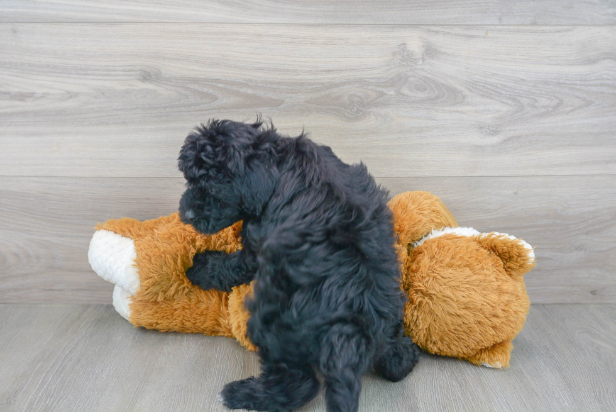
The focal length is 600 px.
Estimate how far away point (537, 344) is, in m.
0.832
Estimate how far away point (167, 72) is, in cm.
84.8
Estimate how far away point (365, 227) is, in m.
0.644
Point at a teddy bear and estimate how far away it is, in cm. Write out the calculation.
Location: (430, 279)
Endpoints: (94, 270), (525, 289)
Span in the image = sqrt((525 - 94)^2 + (289 - 270)^2) = 431 px
True span ≈ 56.0 cm
Distance = focal length * true span / span in the image = 600 * 56.0 / 431 = 78.0 cm
